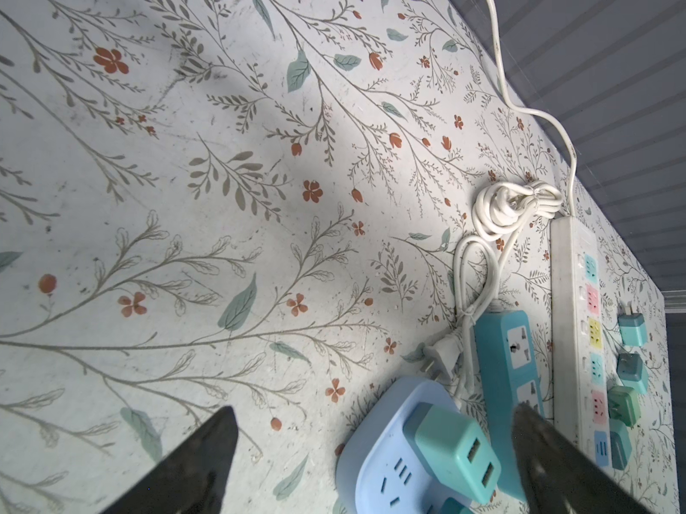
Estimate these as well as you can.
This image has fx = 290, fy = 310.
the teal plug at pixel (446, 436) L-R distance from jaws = 4 centimeters right.
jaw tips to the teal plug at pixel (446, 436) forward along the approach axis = 4 centimeters.
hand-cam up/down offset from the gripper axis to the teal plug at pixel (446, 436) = 8 centimeters down.
